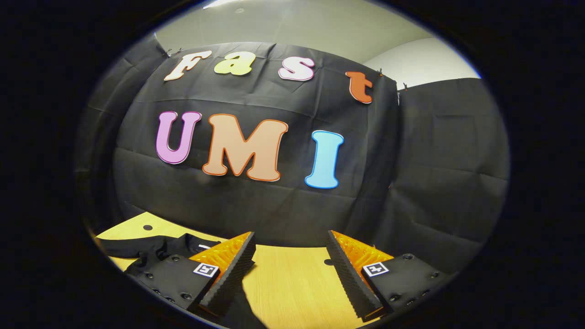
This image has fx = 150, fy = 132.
(1) For this image, determine the depth of the black cloth wall at pixel (256, 205). I need it in centimeters. Tell me briefly.
Solution: I'd estimate 70.2 centimeters.
(2) For this image, determine the depth of the bare table at pixel (292, 283). I need it in centimeters. Tell me briefly.
Solution: I'd estimate 42.7 centimeters.
(3) For this image, determine the depth of the surface at (286, 131). I need it in centimeters. Tell me briefly.
Solution: I'd estimate 68.6 centimeters.
(4) For this image, determine the depth of the surface at (183, 240). I need it in centimeters. Tell me briefly.
Solution: I'd estimate 52.2 centimeters.
(5) For this image, determine the depth of the surface at (264, 128). I need it in centimeters. Tell me briefly.
Solution: I'd estimate 66.4 centimeters.
(6) For this image, determine the depth of the surface at (199, 125). I need it in centimeters. Tell me briefly.
Solution: I'd estimate 59.7 centimeters.
(7) Now find how far the bare table at pixel (292, 283) is from the black cloth wall at pixel (256, 205). I need it in centimeters. Tell me briefly.
Solution: They're about 43.6 centimeters apart.
